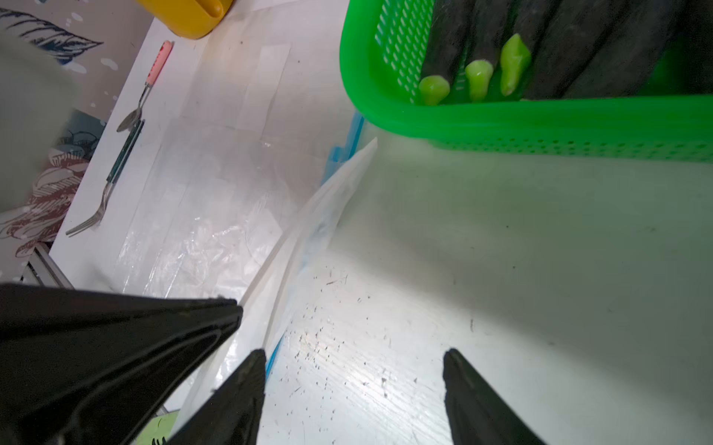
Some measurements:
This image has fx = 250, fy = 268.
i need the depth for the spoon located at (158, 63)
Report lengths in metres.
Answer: 0.454 meters.
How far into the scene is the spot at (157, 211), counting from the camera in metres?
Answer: 0.374 meters.
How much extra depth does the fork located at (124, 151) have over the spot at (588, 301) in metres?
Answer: 0.278 meters.
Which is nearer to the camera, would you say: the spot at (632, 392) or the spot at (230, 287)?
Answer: The spot at (632, 392).
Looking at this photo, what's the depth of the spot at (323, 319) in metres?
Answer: 0.233 meters.
